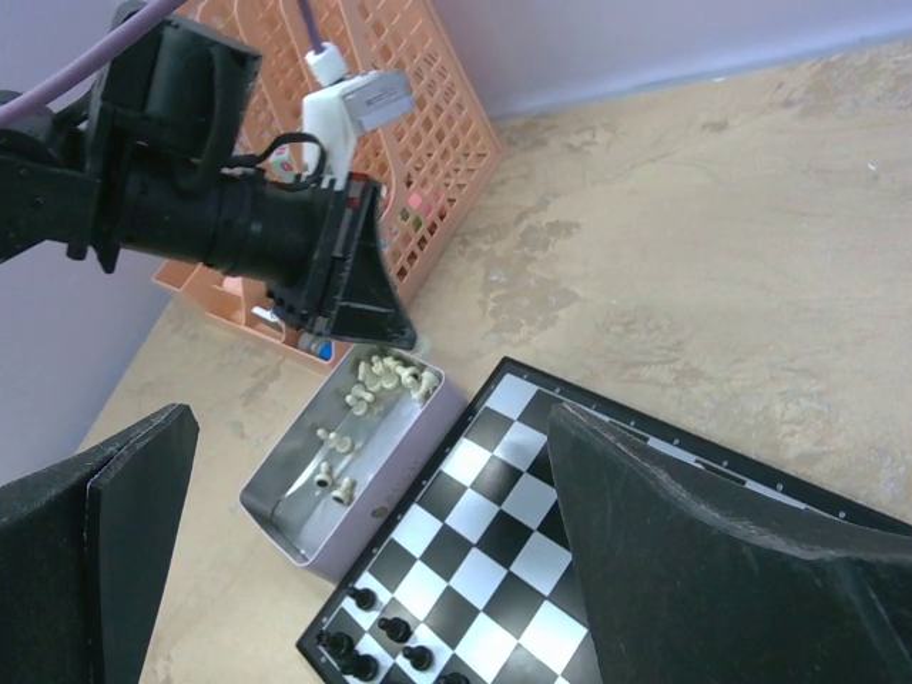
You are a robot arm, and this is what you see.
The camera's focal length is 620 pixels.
the chessboard @ x=455, y=609 range from camera:
0.421 metres
the chessboard @ x=455, y=609 left-right offset:
Right: 0.055 metres
